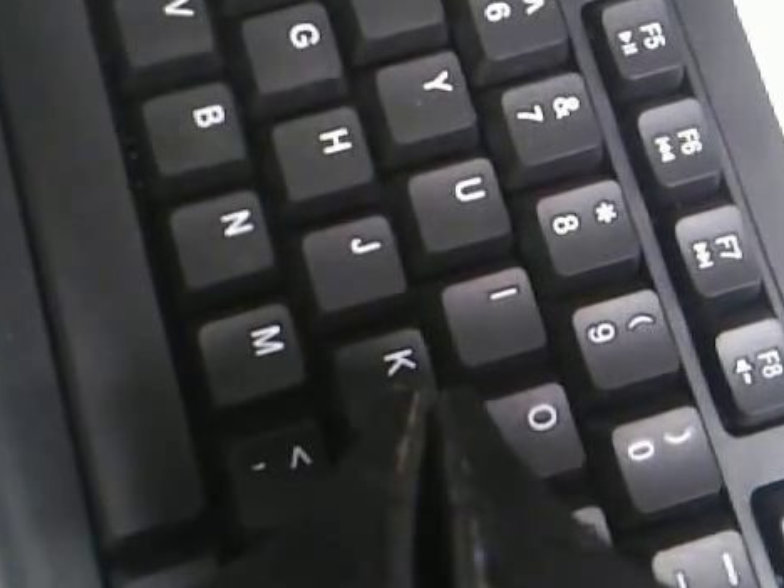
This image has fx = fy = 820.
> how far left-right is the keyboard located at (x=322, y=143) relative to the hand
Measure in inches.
Something like 0.7 in left.
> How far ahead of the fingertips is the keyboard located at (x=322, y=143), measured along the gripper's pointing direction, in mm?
Around 35 mm forward.
